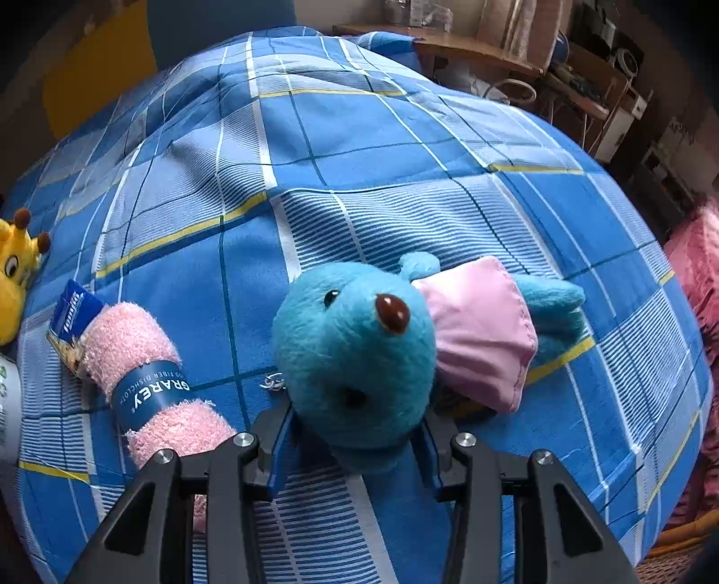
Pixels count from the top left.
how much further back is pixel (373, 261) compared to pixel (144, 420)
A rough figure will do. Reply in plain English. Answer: My estimate is 65 mm.
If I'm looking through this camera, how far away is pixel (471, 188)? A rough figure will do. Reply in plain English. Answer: I'd say 177 mm.
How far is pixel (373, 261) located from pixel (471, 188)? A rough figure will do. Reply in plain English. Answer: Just about 105 mm.
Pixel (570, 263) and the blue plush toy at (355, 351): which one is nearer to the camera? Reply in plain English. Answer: It's the blue plush toy at (355, 351).
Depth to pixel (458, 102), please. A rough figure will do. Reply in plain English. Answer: Roughly 244 mm.
